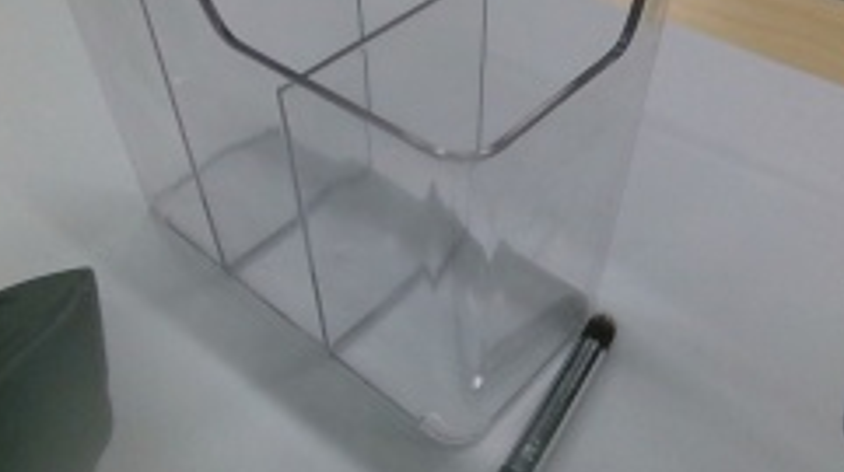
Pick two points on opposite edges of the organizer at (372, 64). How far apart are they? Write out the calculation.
Physical size ≈ 12.9 cm
Opposite edges: (92, 53), (622, 197)
Apparent size = √((622 - 92)² + (197 - 53)²) = 549 px
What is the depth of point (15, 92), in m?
0.279
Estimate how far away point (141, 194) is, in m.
0.228
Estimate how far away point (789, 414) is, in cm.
17.5
